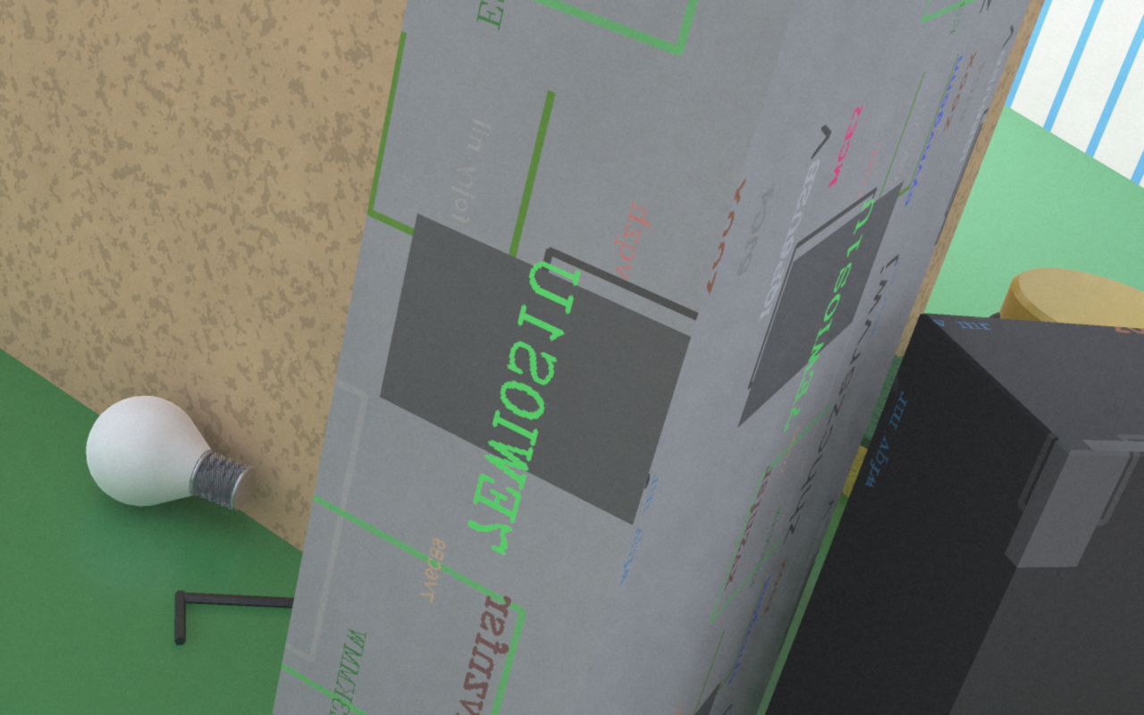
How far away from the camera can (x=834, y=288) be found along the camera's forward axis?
0.995 ft

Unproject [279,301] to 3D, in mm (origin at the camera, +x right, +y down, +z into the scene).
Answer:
(-98, -19, 492)

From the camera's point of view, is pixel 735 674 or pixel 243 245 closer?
pixel 735 674

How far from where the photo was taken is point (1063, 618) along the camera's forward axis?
1.150 feet

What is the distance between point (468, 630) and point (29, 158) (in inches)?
14.14

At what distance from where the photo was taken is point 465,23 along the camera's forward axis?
0.741 ft

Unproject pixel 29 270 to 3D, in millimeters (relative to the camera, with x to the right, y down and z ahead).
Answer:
(-209, -34, 565)

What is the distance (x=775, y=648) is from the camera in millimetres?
450

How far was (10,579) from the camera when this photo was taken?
0.470 meters

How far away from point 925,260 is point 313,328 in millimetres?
204

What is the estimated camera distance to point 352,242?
0.467 metres

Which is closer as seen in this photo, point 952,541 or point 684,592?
point 684,592

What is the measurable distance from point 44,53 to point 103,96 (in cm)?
3.3

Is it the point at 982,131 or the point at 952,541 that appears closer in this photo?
the point at 952,541

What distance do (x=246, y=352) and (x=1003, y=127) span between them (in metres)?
0.947

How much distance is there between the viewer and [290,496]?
515 millimetres

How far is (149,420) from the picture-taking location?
502mm
